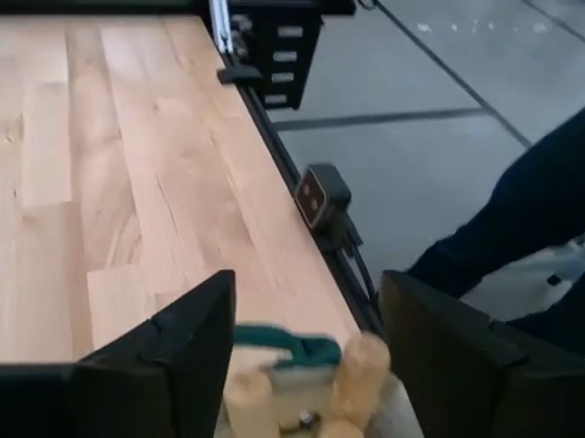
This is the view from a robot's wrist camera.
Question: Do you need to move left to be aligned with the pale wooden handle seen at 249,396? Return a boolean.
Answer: True

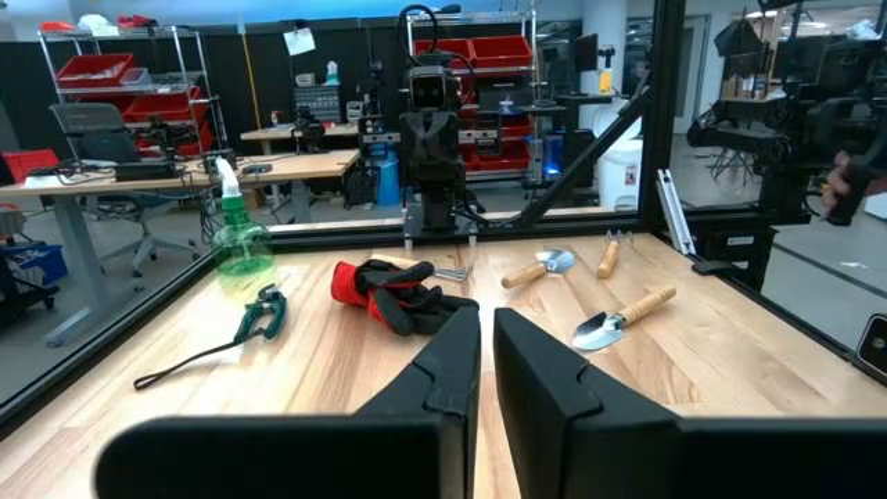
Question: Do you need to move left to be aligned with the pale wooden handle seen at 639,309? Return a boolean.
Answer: False

